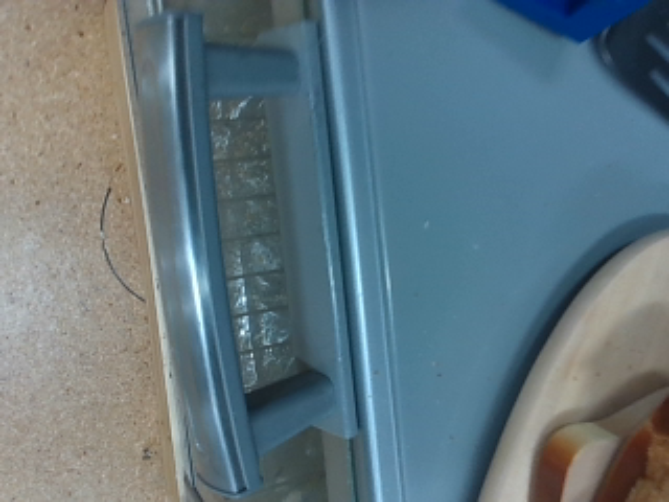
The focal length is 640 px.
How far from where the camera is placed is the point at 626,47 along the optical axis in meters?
0.23

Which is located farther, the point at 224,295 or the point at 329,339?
the point at 329,339

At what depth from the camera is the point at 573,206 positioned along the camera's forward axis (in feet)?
0.75

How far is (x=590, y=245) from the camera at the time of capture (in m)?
0.23

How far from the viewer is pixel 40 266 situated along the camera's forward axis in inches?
15.16

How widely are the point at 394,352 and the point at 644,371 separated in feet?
0.30

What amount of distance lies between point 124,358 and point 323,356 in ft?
0.81

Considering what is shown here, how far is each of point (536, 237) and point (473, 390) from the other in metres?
0.06

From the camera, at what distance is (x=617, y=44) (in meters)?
0.22

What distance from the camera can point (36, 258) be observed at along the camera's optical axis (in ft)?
1.26

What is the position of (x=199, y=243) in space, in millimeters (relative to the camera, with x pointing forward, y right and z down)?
(164, -37, -1)

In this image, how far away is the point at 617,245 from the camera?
238 millimetres

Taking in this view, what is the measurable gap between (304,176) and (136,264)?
0.24m

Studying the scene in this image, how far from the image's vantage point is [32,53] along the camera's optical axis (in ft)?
1.21

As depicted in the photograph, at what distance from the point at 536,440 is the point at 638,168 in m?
0.11

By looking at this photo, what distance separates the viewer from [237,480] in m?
0.17

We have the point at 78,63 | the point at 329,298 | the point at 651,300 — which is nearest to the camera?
the point at 329,298

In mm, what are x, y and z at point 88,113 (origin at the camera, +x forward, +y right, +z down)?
(386, -153, -80)

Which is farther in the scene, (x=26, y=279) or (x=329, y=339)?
(x=26, y=279)

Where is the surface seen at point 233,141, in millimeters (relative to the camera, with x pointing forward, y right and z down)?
(334, -58, -56)

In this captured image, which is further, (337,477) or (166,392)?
(166,392)

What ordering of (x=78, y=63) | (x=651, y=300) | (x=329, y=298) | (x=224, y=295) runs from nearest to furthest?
(x=224, y=295), (x=329, y=298), (x=651, y=300), (x=78, y=63)
